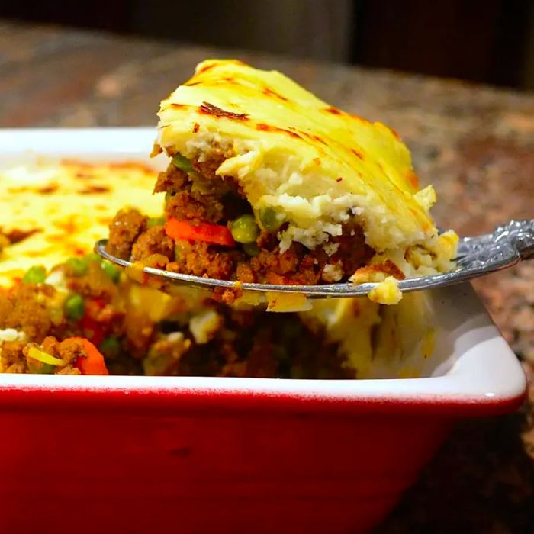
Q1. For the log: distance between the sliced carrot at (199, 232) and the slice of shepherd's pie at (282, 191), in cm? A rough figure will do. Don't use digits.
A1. three centimetres

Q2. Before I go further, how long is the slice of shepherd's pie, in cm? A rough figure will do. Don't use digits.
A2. nine centimetres

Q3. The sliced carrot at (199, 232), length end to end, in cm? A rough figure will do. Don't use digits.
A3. two centimetres

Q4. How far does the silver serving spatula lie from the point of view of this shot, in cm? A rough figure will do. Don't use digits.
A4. thirty-two centimetres

